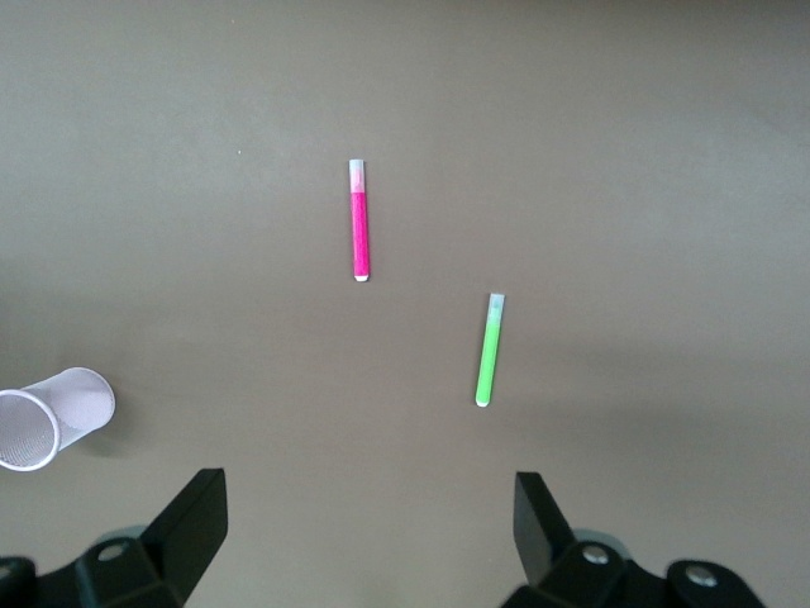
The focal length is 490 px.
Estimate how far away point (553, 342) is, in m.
0.560
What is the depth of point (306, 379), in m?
0.586
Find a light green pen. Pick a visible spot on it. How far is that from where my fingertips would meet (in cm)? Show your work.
Where the fingertips would meet: pixel (375, 484), depth ≈ 16.4 cm
Light green pen: pixel (496, 298), depth ≈ 55.1 cm
Ahead = object depth − fingertip depth = 55.1 − 16.4 = 38.7 cm
Right of the fingertips ≈ 11.0 cm
Down from the fingertips ≈ -6.8 cm
Distance = √(ahead² + right² + down²) = √(38.7² + 11.0² + (-6.8)²) = 40.8 cm
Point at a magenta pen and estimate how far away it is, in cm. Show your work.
Position in the image: (356, 165)
Edge pixels: (356, 159), (362, 280)
Apparent span = √((362 − 356)² + (280 − 159)²) = 121 px
Physical span ≈ 13.2 cm
Distance = focal length × physical span ÷ apparent span = 490 × 13.2 ÷ 121 = 53.5 cm
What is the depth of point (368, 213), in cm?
54.8
